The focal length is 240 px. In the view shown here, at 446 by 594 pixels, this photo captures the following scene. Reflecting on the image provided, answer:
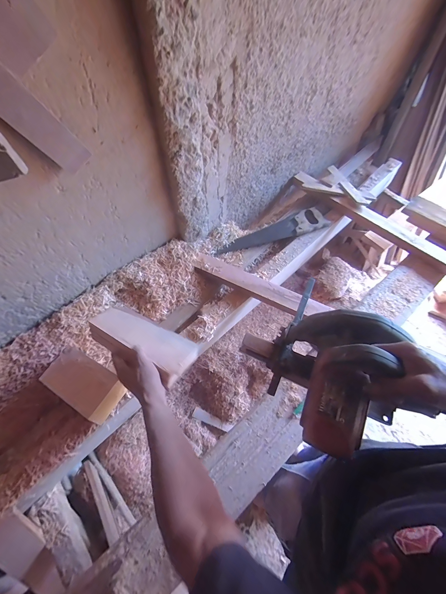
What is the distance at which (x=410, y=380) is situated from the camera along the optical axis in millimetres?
313

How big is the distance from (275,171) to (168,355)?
33.71 inches

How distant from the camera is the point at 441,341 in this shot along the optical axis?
1.50 m

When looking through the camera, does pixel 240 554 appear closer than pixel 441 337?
Yes

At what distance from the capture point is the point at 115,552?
1.661 feet

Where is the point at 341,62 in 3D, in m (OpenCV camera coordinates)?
(0.413, -0.819, 0.841)

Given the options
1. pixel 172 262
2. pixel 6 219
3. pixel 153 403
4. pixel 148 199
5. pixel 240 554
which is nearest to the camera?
pixel 240 554

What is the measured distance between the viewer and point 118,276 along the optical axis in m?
0.76

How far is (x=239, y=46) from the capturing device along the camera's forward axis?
1.826 ft

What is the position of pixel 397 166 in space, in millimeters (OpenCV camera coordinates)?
(849, -637, 1172)

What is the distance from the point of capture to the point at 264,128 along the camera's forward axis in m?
0.79

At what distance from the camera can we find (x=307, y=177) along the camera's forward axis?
3.699 feet

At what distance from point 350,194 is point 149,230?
85.4 cm

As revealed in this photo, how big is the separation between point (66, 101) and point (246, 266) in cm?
65.2

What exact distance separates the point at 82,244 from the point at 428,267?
1.17 meters

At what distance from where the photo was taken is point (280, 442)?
614mm

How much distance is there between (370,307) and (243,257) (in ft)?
1.55

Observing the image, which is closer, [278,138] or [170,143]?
[170,143]

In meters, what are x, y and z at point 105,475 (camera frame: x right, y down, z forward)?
(-0.491, 0.747, 1.006)

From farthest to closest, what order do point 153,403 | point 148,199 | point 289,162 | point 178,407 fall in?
point 178,407
point 289,162
point 148,199
point 153,403

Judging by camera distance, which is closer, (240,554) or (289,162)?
(240,554)

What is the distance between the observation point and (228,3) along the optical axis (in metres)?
0.48

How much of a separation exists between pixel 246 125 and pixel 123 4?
39.5 cm
